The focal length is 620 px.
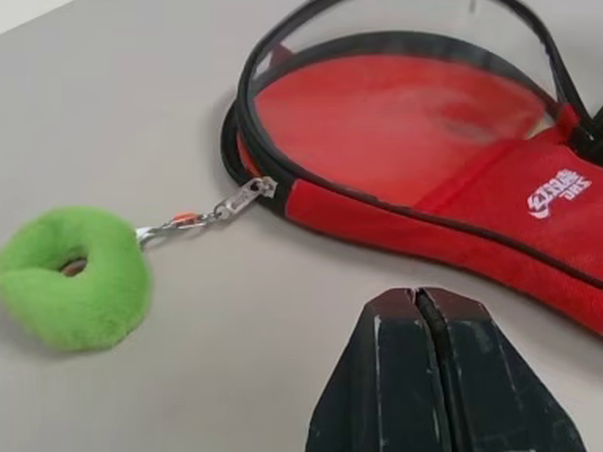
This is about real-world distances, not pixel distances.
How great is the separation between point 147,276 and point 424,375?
0.20m

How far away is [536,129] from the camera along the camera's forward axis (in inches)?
11.25

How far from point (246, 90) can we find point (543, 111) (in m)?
0.14

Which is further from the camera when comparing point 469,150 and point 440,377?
point 469,150

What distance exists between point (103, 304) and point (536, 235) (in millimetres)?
163

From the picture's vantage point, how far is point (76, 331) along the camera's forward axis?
22.8 centimetres

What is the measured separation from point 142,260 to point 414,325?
19.5 cm

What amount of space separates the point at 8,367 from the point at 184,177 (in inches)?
4.67

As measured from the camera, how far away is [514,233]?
23.4cm

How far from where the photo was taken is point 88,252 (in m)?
0.24

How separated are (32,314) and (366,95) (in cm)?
17.0

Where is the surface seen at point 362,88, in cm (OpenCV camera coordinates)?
(2.9, -6.5, 29.7)

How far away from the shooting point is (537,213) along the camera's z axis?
0.24 metres

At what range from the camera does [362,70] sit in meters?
0.30

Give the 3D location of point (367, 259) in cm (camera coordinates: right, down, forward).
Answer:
(2.8, 1.4, 26.5)

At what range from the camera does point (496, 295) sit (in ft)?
0.81

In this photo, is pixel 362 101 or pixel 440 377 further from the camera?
pixel 362 101

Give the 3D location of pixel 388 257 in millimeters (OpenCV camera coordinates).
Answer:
(37, 14, 265)

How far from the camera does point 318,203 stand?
0.26 meters

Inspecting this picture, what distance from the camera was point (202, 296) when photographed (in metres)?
0.25
